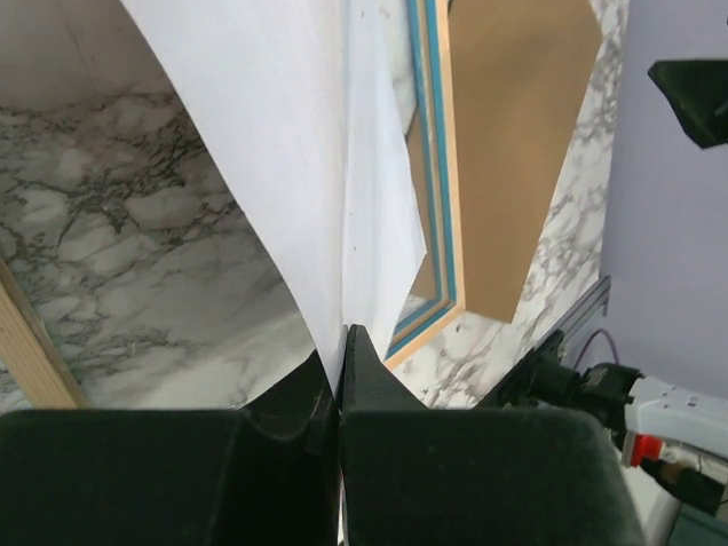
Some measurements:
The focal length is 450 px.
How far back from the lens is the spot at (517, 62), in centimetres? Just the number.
46.2

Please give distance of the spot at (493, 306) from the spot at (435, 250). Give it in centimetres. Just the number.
16.7

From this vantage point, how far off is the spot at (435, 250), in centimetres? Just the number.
42.5

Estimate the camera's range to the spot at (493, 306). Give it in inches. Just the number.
21.6

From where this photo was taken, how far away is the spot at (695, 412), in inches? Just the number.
20.7

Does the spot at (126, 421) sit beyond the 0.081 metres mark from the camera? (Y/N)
N

